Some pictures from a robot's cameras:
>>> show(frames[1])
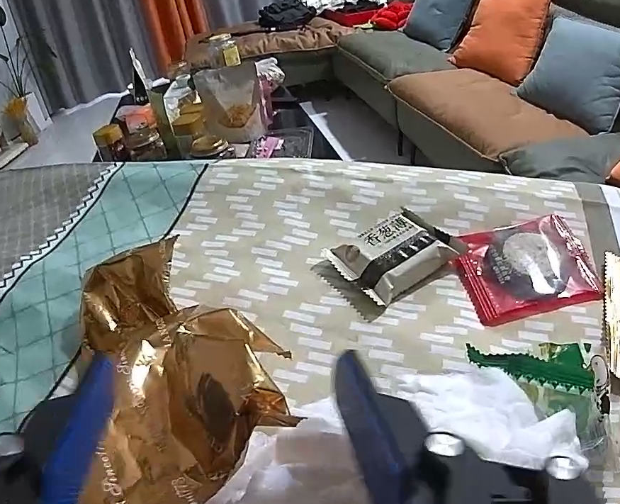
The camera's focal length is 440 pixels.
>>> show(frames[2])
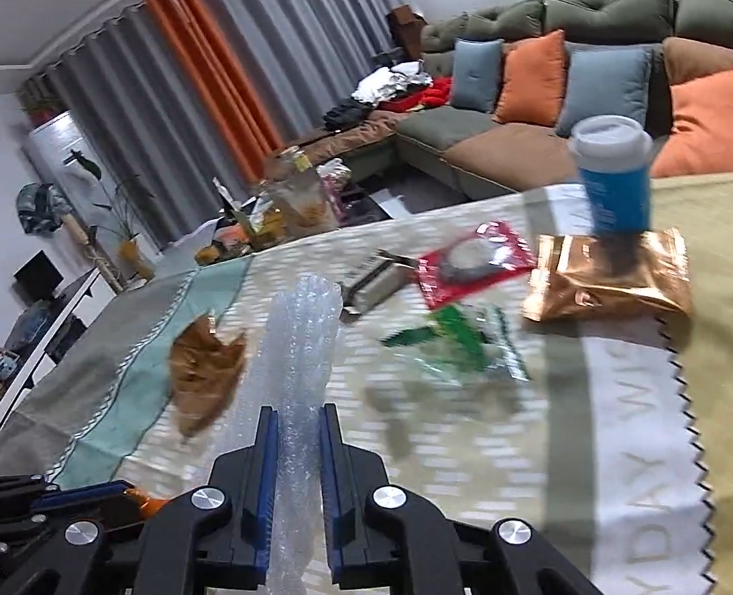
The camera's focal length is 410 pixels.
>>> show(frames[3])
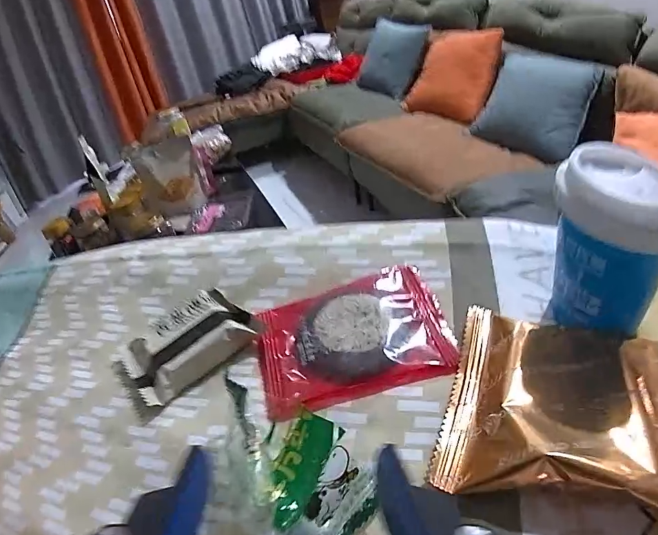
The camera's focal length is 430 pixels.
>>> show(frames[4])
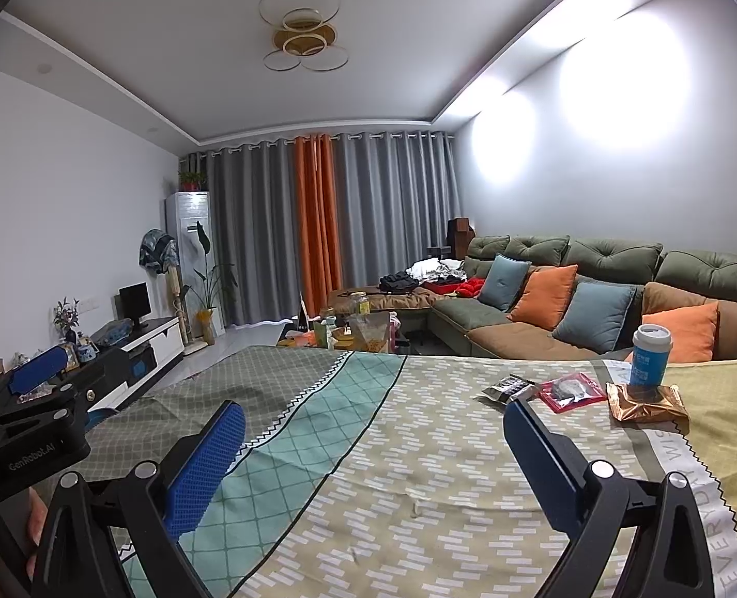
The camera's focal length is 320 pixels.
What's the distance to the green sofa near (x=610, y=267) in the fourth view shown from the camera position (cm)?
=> 128.4 cm.
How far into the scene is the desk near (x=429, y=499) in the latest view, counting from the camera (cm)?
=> 19.6 cm.
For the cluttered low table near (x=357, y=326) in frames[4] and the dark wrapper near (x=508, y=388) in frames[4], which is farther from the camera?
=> The cluttered low table.
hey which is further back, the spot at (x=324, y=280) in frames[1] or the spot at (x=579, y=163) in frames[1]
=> The spot at (x=579, y=163) in frames[1].
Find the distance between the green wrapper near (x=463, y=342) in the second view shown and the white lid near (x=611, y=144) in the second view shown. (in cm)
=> 15.5 cm.
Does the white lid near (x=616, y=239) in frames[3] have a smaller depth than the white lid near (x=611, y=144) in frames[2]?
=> Yes.
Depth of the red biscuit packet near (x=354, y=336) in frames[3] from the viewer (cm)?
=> 16.6 cm.
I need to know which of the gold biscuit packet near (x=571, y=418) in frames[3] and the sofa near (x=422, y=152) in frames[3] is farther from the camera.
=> The sofa.
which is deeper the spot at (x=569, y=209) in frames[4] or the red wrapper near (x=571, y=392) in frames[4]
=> The spot at (x=569, y=209) in frames[4].
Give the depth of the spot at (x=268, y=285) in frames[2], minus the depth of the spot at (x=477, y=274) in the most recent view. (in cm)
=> -236.3 cm.
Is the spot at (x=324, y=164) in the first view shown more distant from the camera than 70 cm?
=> No.
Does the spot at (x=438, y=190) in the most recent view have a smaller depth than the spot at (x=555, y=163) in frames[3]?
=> No.
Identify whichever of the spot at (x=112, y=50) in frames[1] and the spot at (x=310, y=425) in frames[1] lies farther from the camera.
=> The spot at (x=112, y=50) in frames[1].
